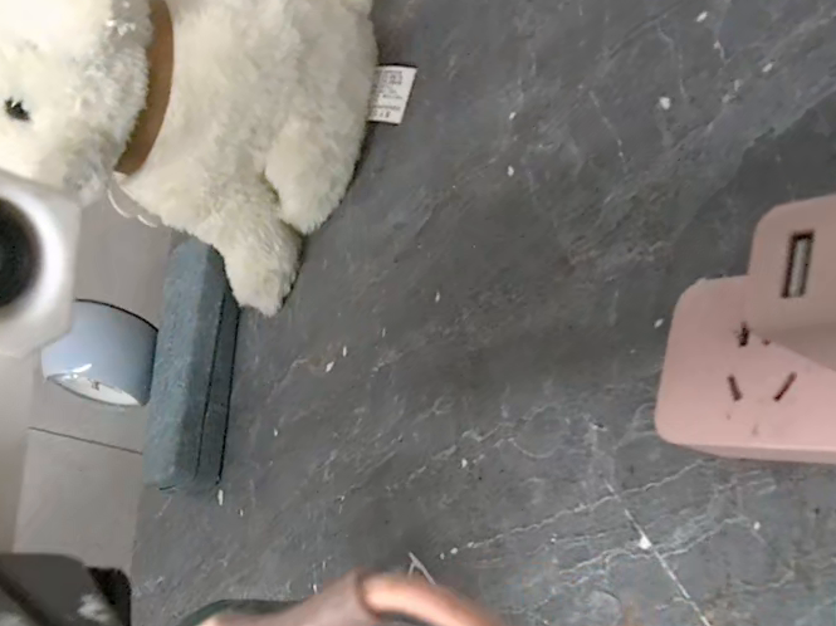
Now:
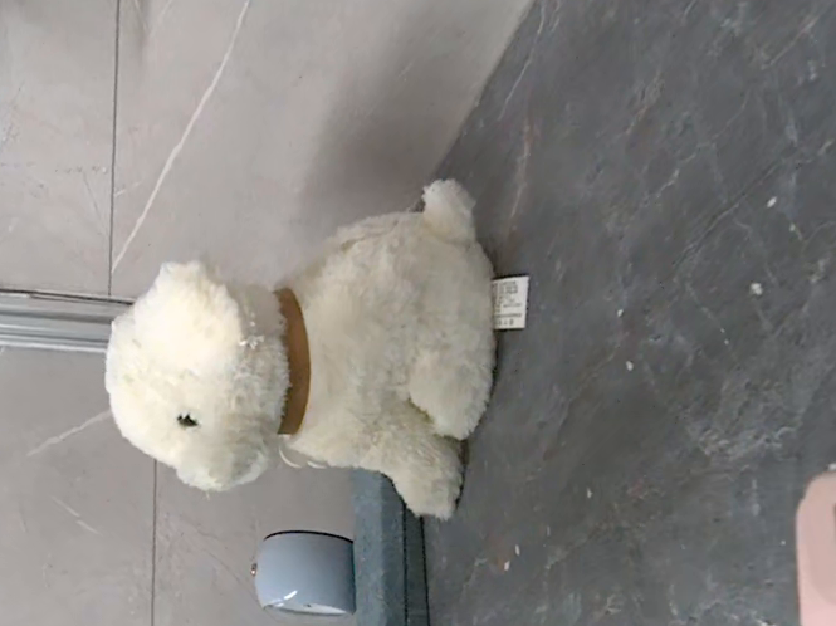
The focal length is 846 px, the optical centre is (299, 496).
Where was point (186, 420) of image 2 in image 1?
[16, 109]
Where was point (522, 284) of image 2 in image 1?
[407, 76]
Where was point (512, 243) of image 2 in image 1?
[405, 31]
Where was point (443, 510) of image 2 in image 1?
[268, 306]
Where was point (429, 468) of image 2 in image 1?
[266, 254]
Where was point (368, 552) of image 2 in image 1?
[175, 339]
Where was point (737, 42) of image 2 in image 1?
out of view
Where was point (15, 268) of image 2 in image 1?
out of view
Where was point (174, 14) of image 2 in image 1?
out of view
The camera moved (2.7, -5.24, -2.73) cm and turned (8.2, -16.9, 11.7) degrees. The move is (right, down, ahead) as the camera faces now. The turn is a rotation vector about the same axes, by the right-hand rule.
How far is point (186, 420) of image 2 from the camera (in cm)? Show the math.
In image 1: (16, 109)
Lens distortion: small, but non-square pixels can throw off triangulation
Depth: about 47.3 cm
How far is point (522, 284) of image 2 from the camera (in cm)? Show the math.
In image 1: (407, 76)
Lens distortion: small, but non-square pixels can throw off triangulation
Depth: about 45.5 cm
